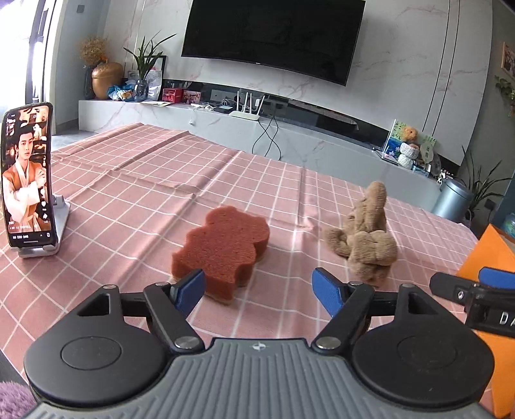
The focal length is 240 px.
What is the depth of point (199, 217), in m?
0.33
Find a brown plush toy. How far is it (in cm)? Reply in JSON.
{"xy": [365, 237], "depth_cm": 26.8}
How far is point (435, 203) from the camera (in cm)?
136.7
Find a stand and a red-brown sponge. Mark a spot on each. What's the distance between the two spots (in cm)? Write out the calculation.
Stand: at (61, 219), depth ≈ 24.4 cm
Red-brown sponge: at (222, 247), depth ≈ 23.9 cm
Offset across the image ≈ 23.3 cm
Depth offset = 24.4 - 23.9 = 0.5 cm
Distance = √(offset across the image² + depth offset²) = √(23.3² + 0.5²) = 23.3 cm
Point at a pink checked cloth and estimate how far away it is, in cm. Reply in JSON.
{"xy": [135, 193], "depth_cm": 34.3}
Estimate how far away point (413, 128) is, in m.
1.40
